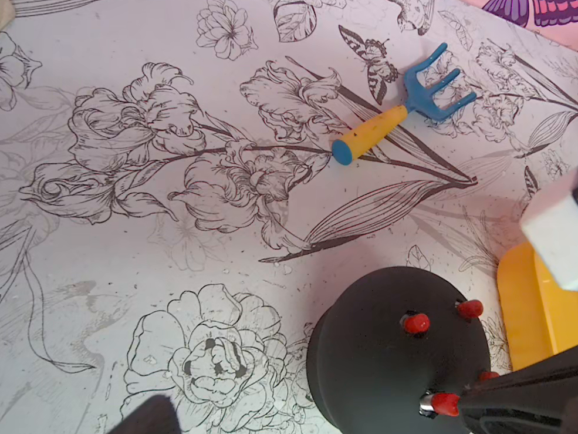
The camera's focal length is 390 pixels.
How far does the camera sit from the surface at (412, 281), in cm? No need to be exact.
25cm.
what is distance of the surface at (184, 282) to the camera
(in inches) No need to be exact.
12in.
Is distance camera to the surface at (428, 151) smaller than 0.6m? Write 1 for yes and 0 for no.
1
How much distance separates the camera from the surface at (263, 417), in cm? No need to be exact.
29cm.
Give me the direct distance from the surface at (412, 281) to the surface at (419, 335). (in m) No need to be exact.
0.04m.
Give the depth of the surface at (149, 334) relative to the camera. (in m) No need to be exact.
0.29m.
